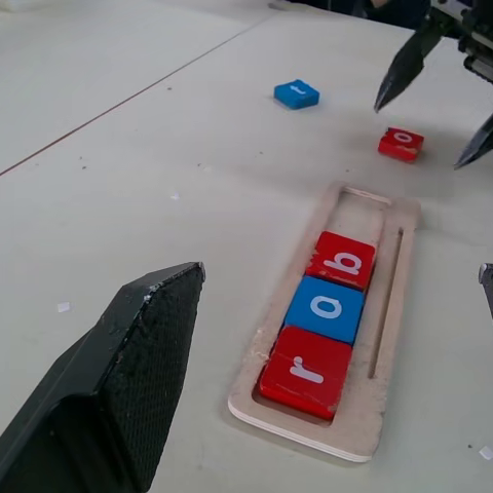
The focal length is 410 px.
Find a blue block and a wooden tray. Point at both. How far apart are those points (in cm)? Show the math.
Blue block: at (328, 308), depth ≈ 18.6 cm
Wooden tray: at (380, 221), depth ≈ 24.5 cm
Offset across the image ≈ 5.6 cm
Depth offset = 24.5 - 18.6 = 5.9 cm
Distance = √(offset across the image² + depth offset²) = √(5.6² + 5.9²) = 8.1 cm
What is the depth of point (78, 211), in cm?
21.3
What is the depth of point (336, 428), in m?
0.15
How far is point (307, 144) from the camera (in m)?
0.30
